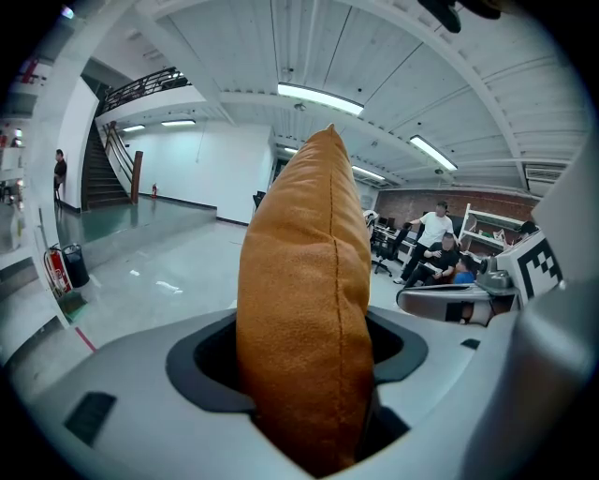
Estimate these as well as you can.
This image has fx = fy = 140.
> farther from camera: the spot at (210, 199) than the spot at (401, 177)? (yes/no)
no
> How far do you reckon the spot at (401, 177) is from the spot at (215, 124) (centimeters)?
614 centimetres
> Estimate the distance between the camera and the spot at (235, 179). (in centimeters)
342 centimetres
> Distance, the spot at (235, 179) to the spot at (210, 199) (centimeters)?
91 centimetres
> How much further from the camera does the spot at (215, 124) appear to be than the spot at (378, 279) (centimeters)?
57 centimetres
> Checking: how far is the spot at (280, 122) from my camera right now (centimeters)?
295 centimetres
> How far is the spot at (378, 279) to the spot at (280, 122) (centimeters)?
421 centimetres
